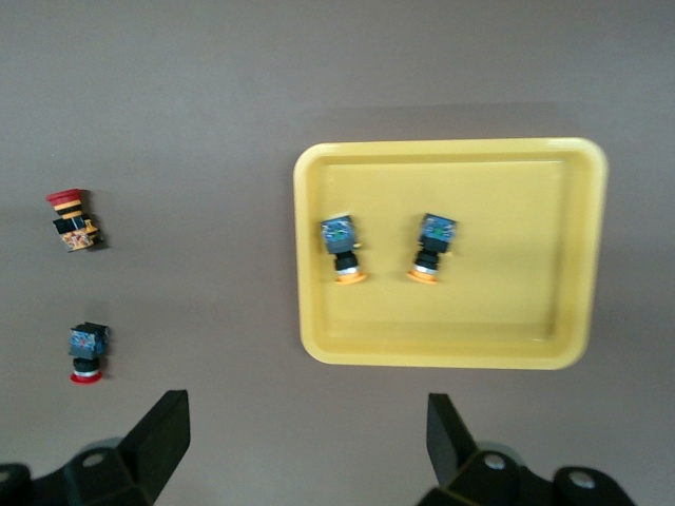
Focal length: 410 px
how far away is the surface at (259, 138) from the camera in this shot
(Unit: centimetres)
48.5 centimetres

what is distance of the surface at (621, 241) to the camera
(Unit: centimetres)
46.5 centimetres

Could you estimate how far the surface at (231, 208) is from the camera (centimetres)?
50.7 centimetres

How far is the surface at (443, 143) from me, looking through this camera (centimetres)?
44.2 centimetres

